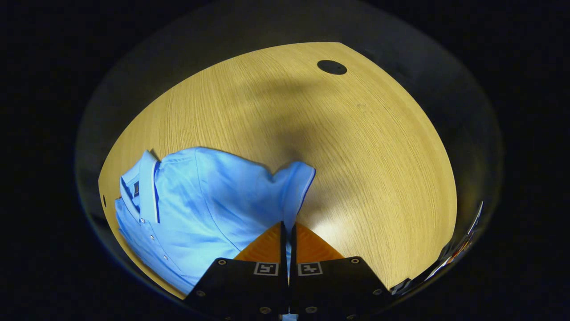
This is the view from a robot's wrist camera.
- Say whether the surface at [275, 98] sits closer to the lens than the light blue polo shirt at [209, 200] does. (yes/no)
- No
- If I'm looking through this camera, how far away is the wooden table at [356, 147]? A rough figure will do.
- 16 centimetres
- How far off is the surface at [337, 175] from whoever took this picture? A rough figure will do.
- 15 centimetres
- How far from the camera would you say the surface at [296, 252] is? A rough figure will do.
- 9 centimetres
